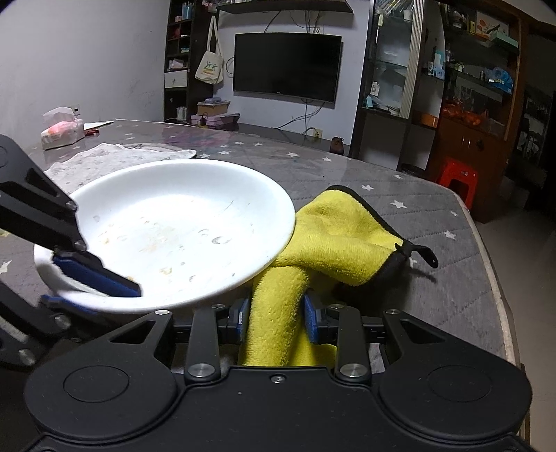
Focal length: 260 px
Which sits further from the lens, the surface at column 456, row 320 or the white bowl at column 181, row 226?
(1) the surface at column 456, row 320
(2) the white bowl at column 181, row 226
2
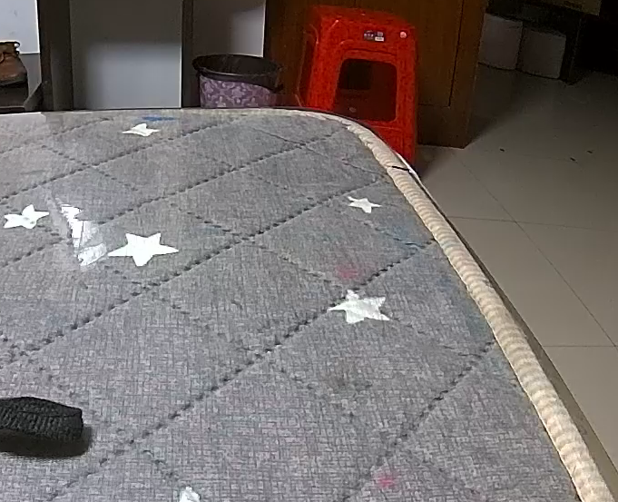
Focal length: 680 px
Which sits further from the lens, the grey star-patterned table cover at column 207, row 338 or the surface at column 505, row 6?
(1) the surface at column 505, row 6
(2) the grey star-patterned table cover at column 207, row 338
1
